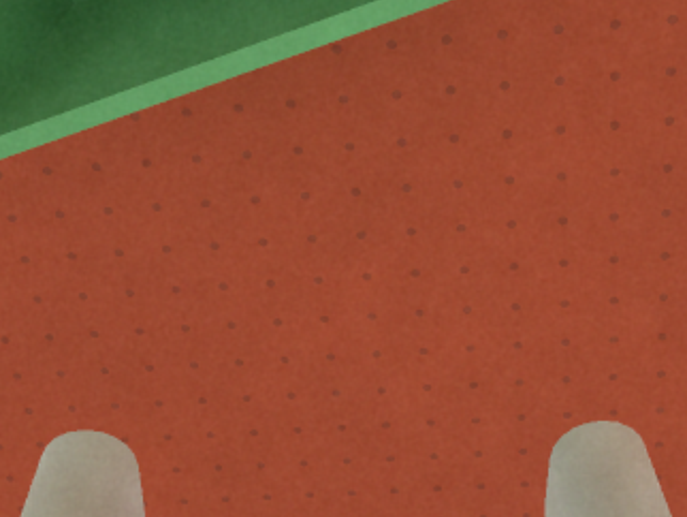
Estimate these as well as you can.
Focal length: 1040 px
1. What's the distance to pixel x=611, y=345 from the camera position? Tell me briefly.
Looks like 26.5 centimeters.
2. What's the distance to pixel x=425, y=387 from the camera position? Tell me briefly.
Looks like 27.6 centimeters.
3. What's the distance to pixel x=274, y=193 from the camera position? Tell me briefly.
Looks like 24.6 centimeters.
